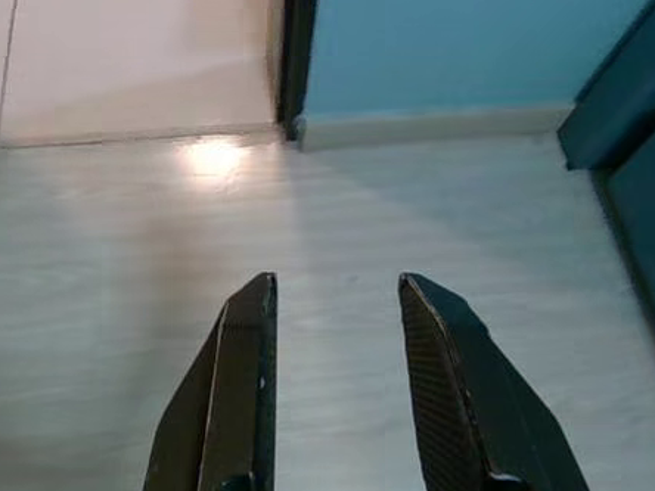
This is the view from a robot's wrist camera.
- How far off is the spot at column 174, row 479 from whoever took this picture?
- 6.9 centimeters
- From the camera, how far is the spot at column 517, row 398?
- 7.7 centimeters
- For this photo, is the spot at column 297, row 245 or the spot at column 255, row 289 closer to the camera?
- the spot at column 255, row 289
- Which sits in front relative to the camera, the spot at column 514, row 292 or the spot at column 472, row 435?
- the spot at column 472, row 435
